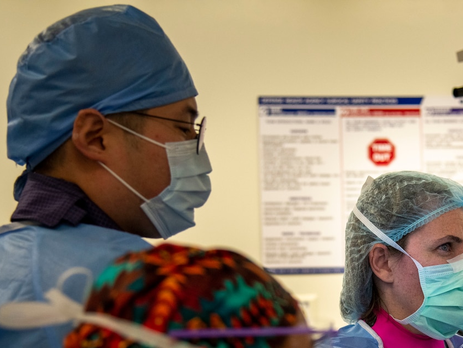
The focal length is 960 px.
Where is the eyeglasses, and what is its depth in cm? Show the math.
Position in the image: (181, 121)
Edge pixels: (129, 112), (204, 135)
Size in the image = sqrt((204 - 129)**2 + (135 - 112)**2) = 78 px
Actual size ~ 10.8 cm
Distance = focal length * actual size / size in the image = 960 * 10.8 / 78 = 132.9 cm
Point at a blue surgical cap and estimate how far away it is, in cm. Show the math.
Position in the image: (89, 76)
Edge pixels: (7, 119), (165, 37)
Size in the image = sqrt((165 - 7)**2 + (119 - 37)**2) = 178 px
Actual size ~ 22.7 cm
Distance = focal length * actual size / size in the image = 960 * 22.7 / 178 = 122.4 cm
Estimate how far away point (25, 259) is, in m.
1.083
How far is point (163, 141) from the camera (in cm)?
126.7
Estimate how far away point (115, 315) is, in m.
0.852
